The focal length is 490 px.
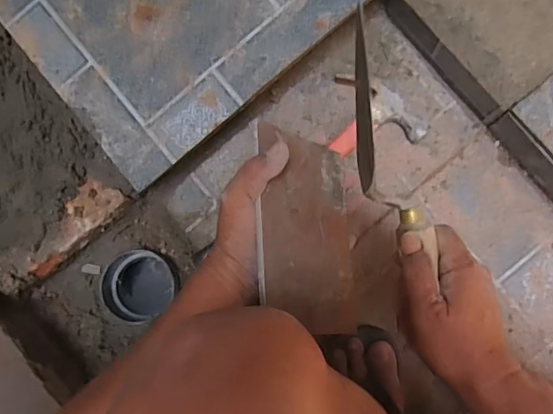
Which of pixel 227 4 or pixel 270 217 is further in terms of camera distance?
pixel 227 4

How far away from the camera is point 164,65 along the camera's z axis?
57.7 cm

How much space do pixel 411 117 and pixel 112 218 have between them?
388 millimetres

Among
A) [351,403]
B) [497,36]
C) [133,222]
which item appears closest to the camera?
[351,403]

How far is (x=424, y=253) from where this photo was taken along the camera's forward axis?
36.4 cm

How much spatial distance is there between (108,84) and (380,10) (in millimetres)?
344

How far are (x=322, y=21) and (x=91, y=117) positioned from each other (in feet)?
0.940

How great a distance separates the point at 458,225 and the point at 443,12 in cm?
25.1

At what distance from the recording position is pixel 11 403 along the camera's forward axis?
490 millimetres

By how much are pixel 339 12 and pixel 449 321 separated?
1.209 feet

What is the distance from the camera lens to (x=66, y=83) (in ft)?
1.930

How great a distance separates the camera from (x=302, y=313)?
0.432 meters

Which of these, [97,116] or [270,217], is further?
[97,116]

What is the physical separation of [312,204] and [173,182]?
241mm

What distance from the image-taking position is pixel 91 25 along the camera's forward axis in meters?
0.592

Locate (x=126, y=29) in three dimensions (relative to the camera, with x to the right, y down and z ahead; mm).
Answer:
(-172, -205, 588)

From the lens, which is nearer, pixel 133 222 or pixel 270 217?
pixel 270 217

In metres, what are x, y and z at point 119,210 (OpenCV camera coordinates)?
(-0.191, 0.005, 0.614)

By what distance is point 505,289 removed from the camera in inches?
23.13

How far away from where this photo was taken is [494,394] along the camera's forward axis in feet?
1.097

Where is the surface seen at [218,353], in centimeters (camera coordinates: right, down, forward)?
(-2.6, 6.8, 22.7)

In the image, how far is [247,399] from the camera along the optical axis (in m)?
0.211

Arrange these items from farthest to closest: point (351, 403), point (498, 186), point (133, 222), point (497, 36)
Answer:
point (133, 222)
point (498, 186)
point (497, 36)
point (351, 403)
